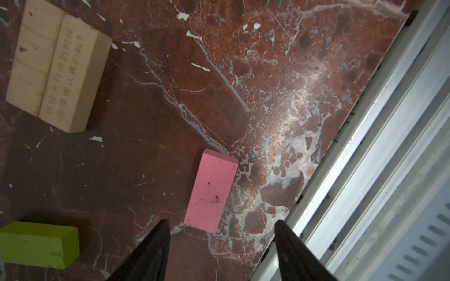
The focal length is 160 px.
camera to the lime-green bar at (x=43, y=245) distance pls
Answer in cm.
Roughly 13.9 cm from the viewpoint.

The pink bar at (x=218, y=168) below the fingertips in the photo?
No.

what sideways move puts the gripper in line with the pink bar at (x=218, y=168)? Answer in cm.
Close to 0.3 cm to the left.

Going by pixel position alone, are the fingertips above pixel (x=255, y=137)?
No.

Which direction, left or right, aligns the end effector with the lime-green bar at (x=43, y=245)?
I'd say left.

